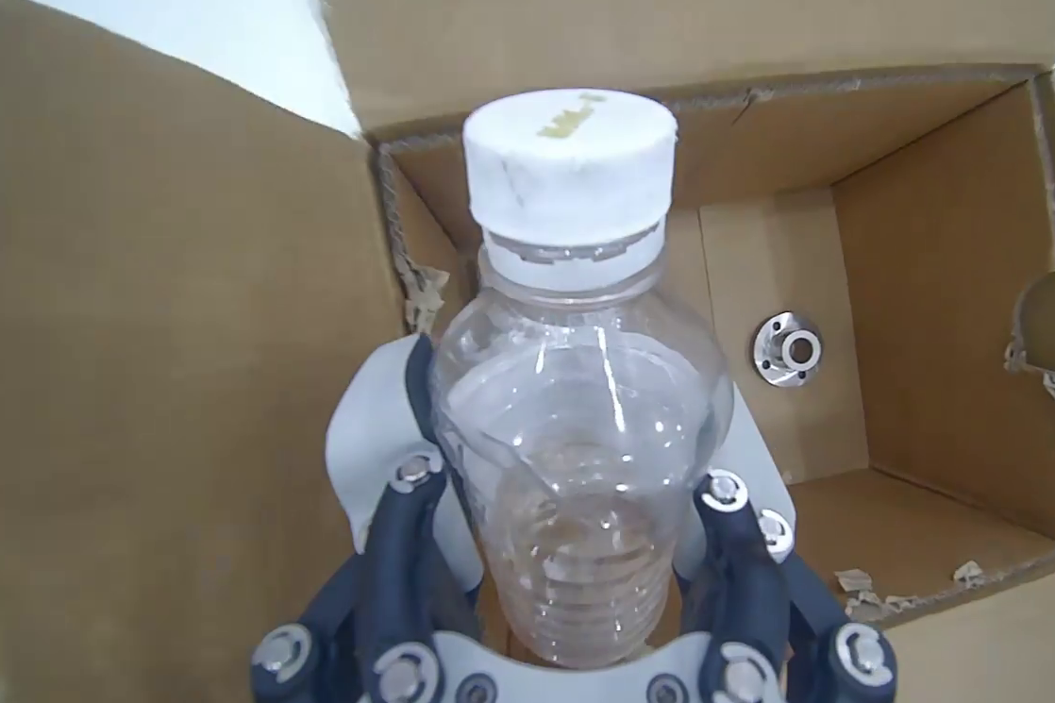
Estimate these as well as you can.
<question>Depth of the open cardboard box from the viewer? No need to be exact.</question>
<answer>267 mm</answer>
<question>How wide does the hand have to open to take the small metal flange? No need to be exact.</question>
<answer>55 mm</answer>
<question>Give the depth of the small metal flange relative to the camera. No need to be exact.</question>
<answer>349 mm</answer>
